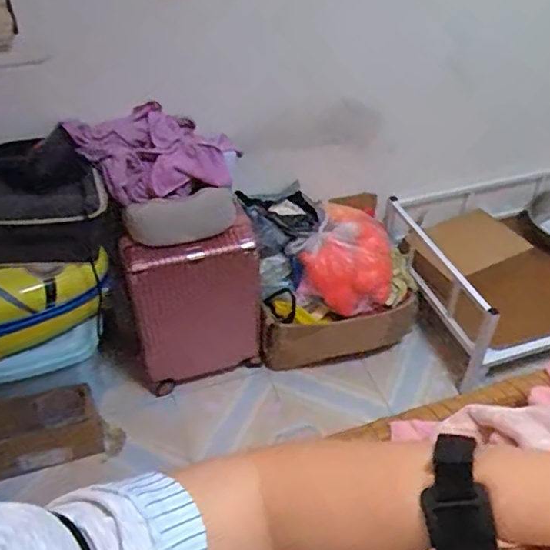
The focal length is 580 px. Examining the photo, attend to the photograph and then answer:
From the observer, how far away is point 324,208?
167.4 cm

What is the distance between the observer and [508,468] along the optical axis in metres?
0.312

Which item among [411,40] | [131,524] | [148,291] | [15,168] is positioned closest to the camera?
[131,524]

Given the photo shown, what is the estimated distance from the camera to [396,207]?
6.047 ft

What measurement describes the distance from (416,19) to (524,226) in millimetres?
996

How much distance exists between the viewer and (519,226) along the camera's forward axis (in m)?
2.146

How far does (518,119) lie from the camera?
184.8 centimetres

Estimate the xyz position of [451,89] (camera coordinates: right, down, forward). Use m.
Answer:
(0.510, -0.537, 1.656)

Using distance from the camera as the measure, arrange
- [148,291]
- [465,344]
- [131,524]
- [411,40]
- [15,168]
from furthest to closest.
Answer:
[465,344] → [411,40] → [148,291] → [15,168] → [131,524]

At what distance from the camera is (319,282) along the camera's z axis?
157.6cm

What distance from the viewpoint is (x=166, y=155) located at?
1236mm

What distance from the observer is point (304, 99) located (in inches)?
58.60

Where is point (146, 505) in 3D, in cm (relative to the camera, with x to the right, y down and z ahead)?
(-6.3, 11.3, 28.9)

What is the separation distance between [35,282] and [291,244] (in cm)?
63.1

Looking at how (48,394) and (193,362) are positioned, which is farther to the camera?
(193,362)

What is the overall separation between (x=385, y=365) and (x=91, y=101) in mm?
1224

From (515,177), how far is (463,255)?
14.53 inches

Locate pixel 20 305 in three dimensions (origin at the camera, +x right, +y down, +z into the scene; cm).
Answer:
(-54.0, 6.3, 124.2)

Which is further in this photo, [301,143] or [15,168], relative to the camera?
[301,143]

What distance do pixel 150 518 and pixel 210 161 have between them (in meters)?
1.051

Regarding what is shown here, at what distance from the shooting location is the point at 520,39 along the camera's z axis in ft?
5.404

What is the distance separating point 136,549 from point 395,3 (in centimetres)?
147.1

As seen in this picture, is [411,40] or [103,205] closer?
[103,205]
